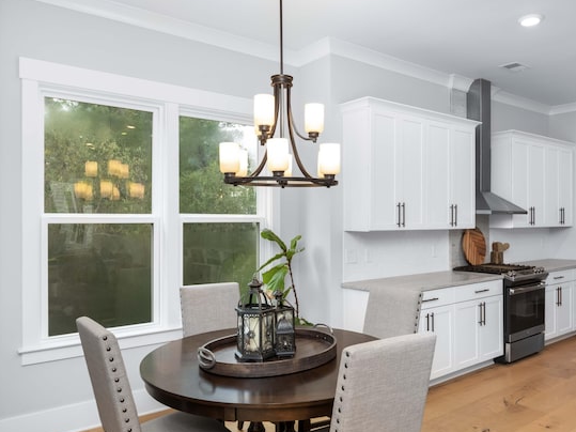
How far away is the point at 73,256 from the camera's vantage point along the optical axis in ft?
10.9

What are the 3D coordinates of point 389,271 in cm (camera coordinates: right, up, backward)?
(90, -49, -441)

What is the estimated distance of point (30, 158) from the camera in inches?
122

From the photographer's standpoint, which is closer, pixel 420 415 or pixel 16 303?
pixel 420 415

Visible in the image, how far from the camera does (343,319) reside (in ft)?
13.2

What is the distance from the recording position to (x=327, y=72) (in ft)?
13.2

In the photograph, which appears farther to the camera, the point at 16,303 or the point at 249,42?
the point at 249,42

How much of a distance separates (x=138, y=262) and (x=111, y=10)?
1685mm

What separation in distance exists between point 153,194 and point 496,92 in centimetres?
385

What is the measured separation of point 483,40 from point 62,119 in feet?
10.3

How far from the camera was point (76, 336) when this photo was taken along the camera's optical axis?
10.8 ft

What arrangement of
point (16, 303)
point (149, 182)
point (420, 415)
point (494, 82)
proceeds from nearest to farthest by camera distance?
point (420, 415) → point (16, 303) → point (149, 182) → point (494, 82)

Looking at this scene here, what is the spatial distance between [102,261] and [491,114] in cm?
409

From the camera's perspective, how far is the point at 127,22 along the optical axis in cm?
343

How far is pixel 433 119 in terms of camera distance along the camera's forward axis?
4282mm

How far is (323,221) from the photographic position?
13.2 feet

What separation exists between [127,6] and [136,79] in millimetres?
460

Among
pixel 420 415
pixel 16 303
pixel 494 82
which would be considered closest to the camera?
pixel 420 415

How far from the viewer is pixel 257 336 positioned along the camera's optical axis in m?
2.08

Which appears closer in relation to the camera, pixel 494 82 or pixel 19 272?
pixel 19 272

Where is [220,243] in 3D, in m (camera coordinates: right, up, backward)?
(-0.52, -0.21, -3.94)

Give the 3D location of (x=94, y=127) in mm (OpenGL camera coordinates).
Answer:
(-1275, 582, -3391)

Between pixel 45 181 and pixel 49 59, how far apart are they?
29.3 inches
